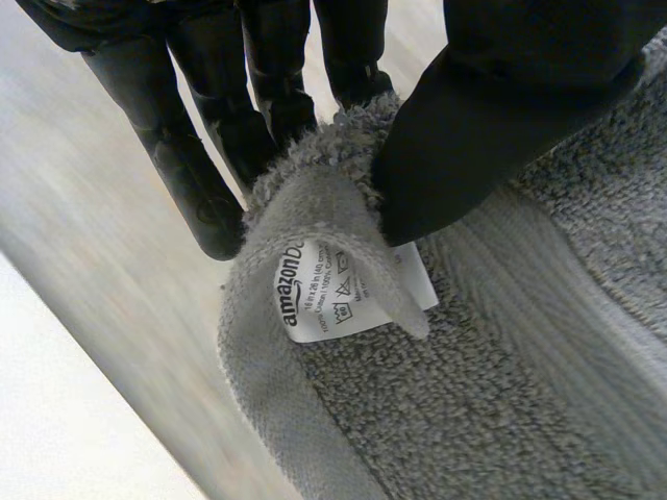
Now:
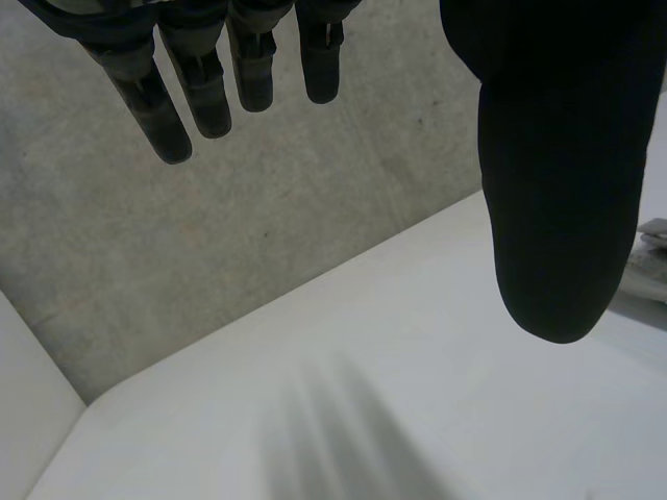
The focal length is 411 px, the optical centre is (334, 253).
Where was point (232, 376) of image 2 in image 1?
out of view
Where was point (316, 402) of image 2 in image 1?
out of view
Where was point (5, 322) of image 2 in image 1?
out of view
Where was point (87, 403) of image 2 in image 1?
out of view
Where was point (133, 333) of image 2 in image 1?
out of view
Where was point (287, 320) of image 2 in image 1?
out of view
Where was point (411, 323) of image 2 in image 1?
out of view
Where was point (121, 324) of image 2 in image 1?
out of view
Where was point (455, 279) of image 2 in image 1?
out of view
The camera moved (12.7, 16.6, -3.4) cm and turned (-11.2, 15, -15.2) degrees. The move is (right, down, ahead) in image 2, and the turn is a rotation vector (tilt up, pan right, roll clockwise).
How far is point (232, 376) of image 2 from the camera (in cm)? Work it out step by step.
Match in image 1: out of view, so can't triangulate
Estimated depth ~ 44.9 cm
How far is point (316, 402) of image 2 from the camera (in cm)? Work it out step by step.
Match in image 1: out of view, so can't triangulate
Estimated depth ~ 32.8 cm
